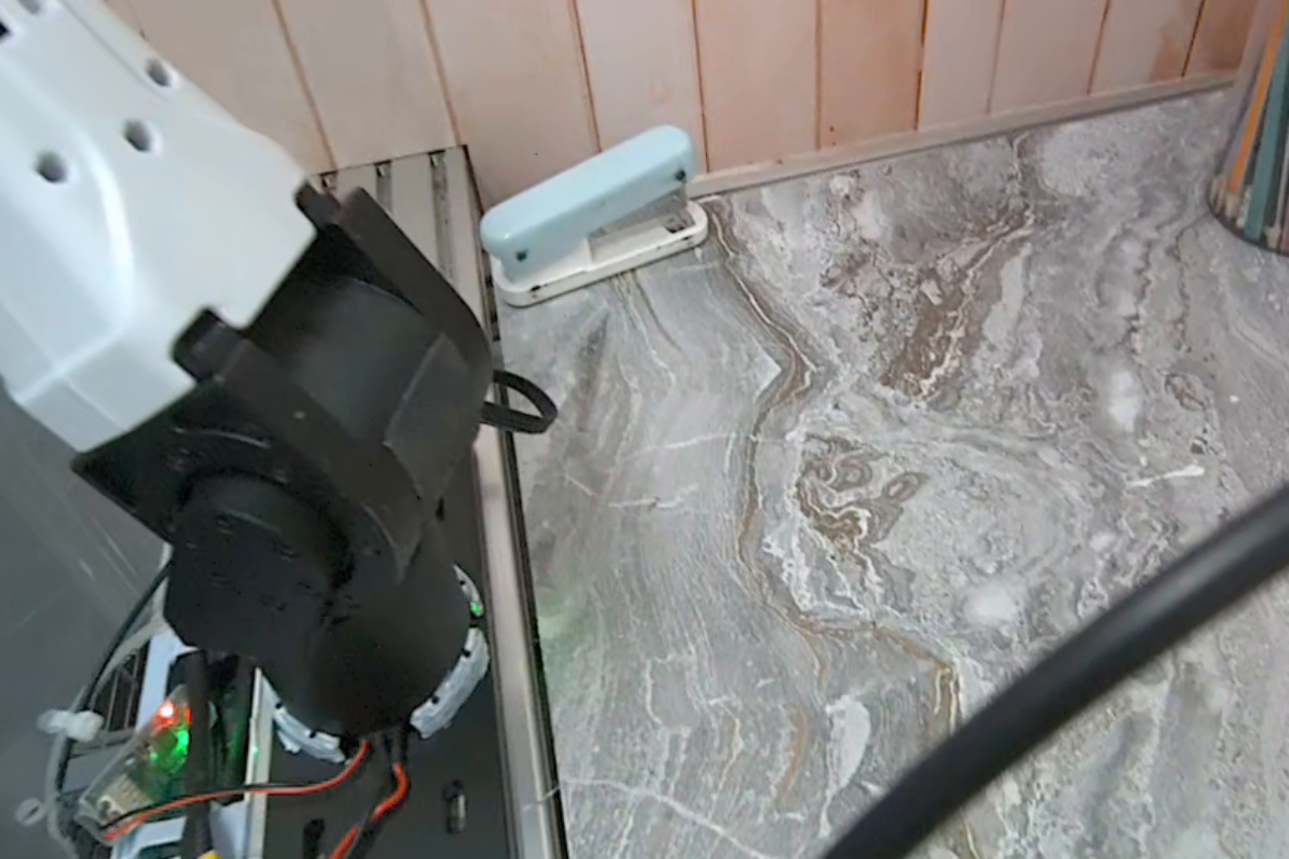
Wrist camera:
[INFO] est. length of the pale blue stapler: 3.8 inches.
